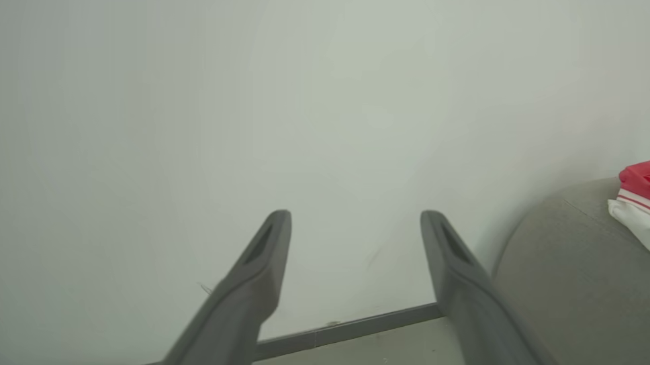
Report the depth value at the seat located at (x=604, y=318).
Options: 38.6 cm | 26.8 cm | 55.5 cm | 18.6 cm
38.6 cm
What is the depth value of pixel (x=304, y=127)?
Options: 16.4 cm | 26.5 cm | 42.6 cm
42.6 cm
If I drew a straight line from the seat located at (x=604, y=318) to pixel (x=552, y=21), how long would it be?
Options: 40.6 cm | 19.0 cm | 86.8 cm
40.6 cm
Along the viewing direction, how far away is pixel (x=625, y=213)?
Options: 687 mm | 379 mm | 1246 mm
379 mm
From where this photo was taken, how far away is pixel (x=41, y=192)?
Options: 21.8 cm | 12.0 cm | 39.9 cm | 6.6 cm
39.9 cm
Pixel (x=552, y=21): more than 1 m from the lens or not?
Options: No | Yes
No
